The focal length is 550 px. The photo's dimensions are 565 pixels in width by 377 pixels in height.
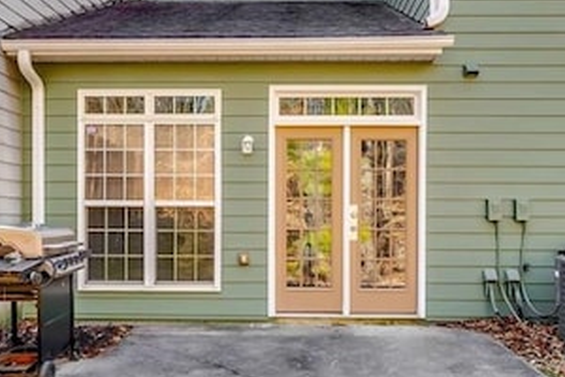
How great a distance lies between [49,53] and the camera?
5459 millimetres

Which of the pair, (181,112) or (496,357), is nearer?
(496,357)

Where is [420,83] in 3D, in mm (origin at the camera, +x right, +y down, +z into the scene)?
(1406, -1045, 5564)

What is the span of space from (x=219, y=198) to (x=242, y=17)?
238 centimetres

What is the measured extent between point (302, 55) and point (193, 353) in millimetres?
3000

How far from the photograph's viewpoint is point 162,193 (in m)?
5.66

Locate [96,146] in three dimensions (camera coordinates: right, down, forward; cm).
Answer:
(-191, -42, 571)

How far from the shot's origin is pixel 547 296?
546 centimetres

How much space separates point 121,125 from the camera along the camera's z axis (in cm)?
570

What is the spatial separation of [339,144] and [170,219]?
1.91 metres

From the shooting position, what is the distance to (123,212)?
5.68 m

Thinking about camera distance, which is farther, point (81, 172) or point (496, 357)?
point (81, 172)

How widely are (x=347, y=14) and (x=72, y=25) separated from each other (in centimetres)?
323

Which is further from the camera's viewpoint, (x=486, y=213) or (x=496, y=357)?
(x=486, y=213)

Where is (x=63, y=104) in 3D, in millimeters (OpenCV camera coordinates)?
(-2239, -843, 5698)

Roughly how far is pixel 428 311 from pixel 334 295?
3.20ft

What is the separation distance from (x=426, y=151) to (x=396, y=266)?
1211 millimetres

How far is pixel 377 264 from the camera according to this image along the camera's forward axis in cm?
556

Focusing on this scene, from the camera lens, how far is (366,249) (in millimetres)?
5556

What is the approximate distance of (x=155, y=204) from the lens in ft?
18.6

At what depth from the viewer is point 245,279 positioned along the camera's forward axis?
18.3 ft
